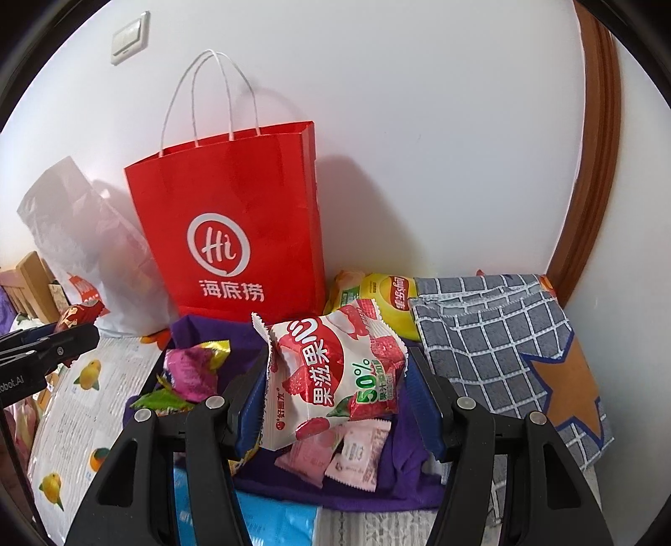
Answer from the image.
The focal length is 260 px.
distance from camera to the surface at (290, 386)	0.094 m
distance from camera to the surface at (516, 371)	0.273 m
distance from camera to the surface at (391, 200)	0.358 m
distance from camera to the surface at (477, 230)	0.379 m
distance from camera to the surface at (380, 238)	0.396 m
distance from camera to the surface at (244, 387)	0.081 m
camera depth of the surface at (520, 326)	0.306 m
